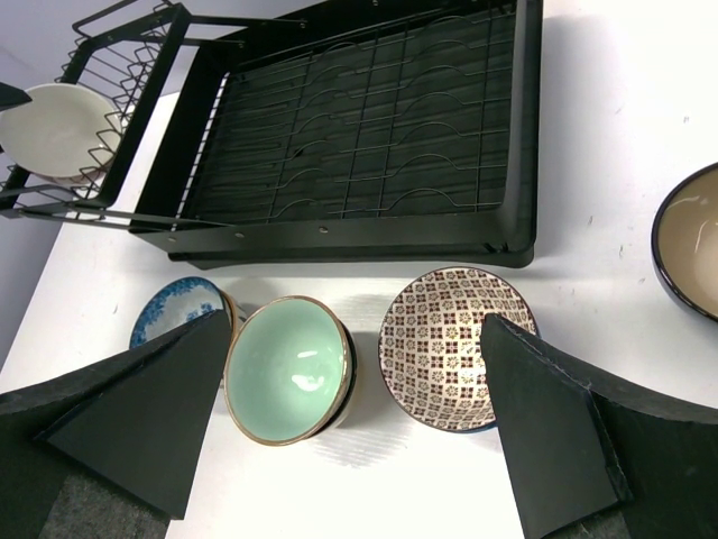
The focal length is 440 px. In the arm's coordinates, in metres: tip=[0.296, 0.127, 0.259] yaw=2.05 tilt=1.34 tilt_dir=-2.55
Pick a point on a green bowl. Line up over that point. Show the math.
Green bowl: pixel (286, 371)
Where the gripper would land: (499, 410)
Error right in the picture ≈ -0.175 m
Error up in the picture ≈ 0.037 m
Picture right, in the arm's axes = (cos(yaw), sin(yaw)) = (cos(2.05), sin(2.05)) = (-0.461, 0.887)
Picture up, in the arm's axes = (-sin(yaw), cos(yaw)) = (-0.887, -0.461)
Move = error right × picture right + error up × picture up = -0.175 × (-0.461, 0.887) + 0.037 × (-0.887, -0.461) = (0.048, -0.172) m
Goal = tip + move = (0.296, 0.127) + (0.048, -0.172) = (0.344, -0.045) m
Length of the move = √(0.048² + (-0.172)²) = 0.179 m
Lined up already (within 0.02 m)? 0.179 ≥ 0.02, so no
